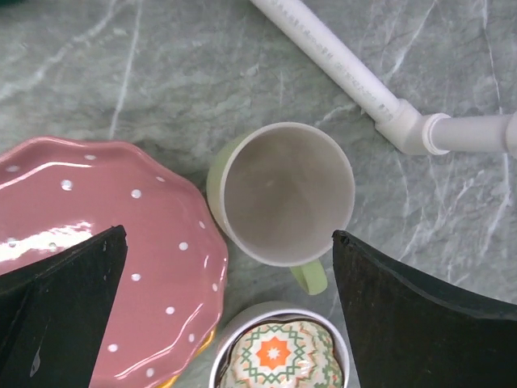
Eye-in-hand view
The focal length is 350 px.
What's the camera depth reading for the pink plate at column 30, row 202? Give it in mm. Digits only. 224
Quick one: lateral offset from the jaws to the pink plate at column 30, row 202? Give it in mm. 129 left
